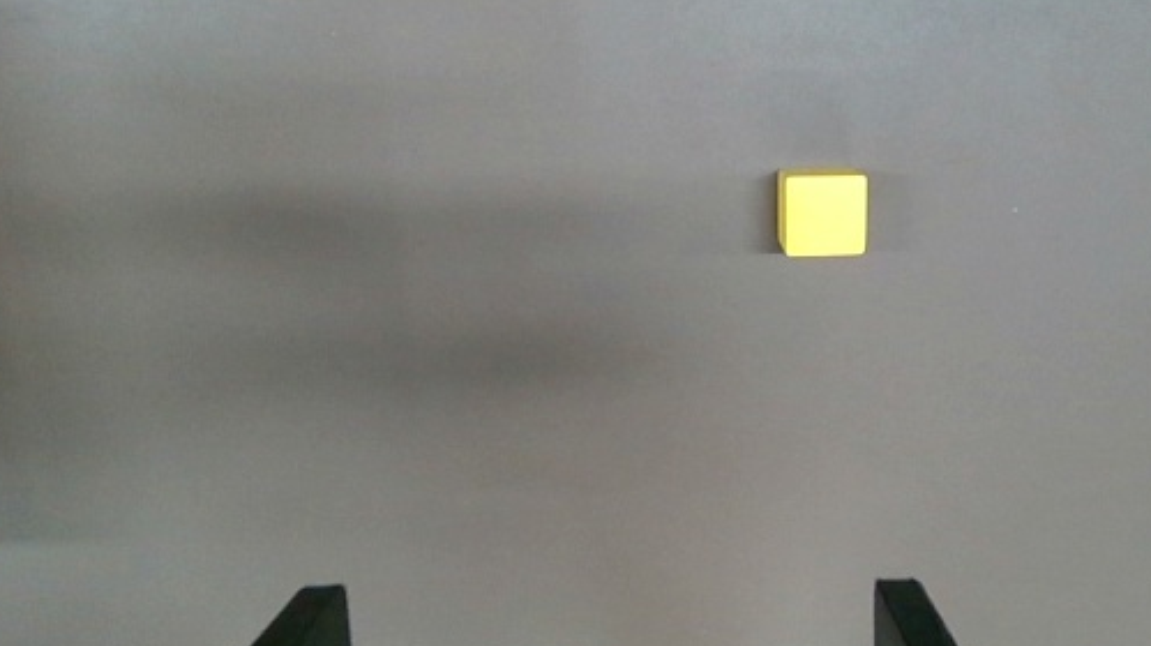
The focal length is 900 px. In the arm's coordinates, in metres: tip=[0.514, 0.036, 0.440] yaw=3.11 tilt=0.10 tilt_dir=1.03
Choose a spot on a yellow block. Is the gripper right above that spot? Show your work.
Yellow block: at (822, 201)
Spot straight below the gripper: (683, 226)
Gap right in the image ≈ 0.085 m
Gap up in the image ≈ 0.022 m
Image right, in the arm's axes = (cos(yaw), sin(yaw)) = (cos(3.11), sin(3.11)) = (-1.000, 0.032)
Image up, in the arm's axes = (-sin(yaw), cos(yaw)) = (-0.032, -1.000)
Move = gap right × image right + gap up × image up = 0.085 × (-1.000, 0.032) + 0.022 × (-0.032, -1.000) = (-0.086, -0.019) m
Goal = tip + move = (0.514, 0.036) + (-0.086, -0.019) = (0.428, 0.017) m
Distance to move = √((-0.086)² + (-0.019)²) = 0.088 m
Lined up (within 0.02 m)? 0.088 ≥ 0.02, so no
